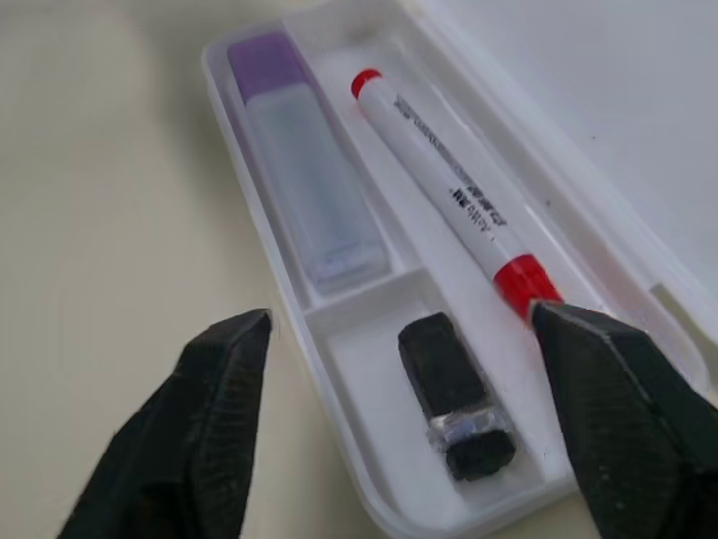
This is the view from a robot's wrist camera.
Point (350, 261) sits 0.166 meters from the camera.
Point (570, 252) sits 0.161 meters from the camera.
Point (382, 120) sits 0.192 meters from the camera.
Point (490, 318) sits 0.154 meters from the camera.
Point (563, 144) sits 0.165 meters from the camera.
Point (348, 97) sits 0.208 meters from the camera.
